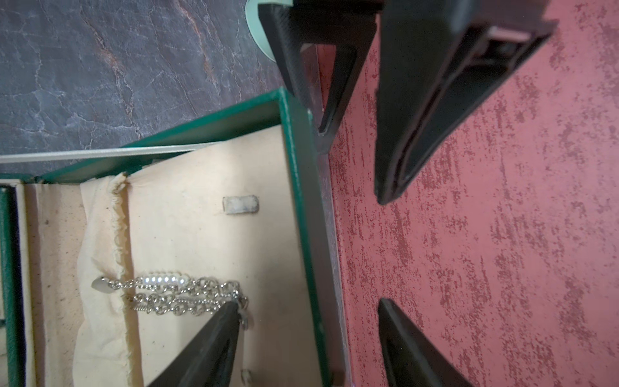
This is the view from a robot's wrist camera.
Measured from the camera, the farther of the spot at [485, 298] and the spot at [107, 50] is the spot at [485, 298].
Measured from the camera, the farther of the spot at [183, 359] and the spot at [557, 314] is the spot at [557, 314].
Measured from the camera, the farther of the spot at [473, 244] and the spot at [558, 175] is the spot at [473, 244].
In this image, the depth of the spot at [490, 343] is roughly 32.0 centimetres.
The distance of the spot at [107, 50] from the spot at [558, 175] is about 52.3 centimetres.
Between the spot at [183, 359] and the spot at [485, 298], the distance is 41.4 centimetres.
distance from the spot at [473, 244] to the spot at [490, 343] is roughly 13.6 centimetres
